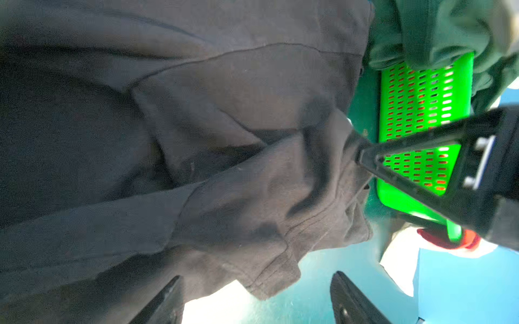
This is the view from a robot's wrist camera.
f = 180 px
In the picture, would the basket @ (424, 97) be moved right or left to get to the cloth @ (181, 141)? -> left
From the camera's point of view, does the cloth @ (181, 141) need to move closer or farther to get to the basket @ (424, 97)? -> farther
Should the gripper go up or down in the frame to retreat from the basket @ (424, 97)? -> down
